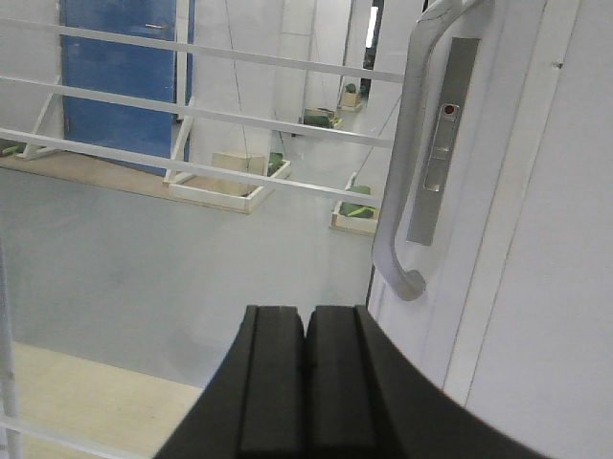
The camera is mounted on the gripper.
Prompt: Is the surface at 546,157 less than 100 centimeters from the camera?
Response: yep

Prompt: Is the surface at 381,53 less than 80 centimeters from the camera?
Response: yep

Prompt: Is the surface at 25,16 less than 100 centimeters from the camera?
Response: yep

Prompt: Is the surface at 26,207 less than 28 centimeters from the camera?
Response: nope

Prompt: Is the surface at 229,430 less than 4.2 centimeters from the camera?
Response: nope

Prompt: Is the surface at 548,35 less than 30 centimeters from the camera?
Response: nope

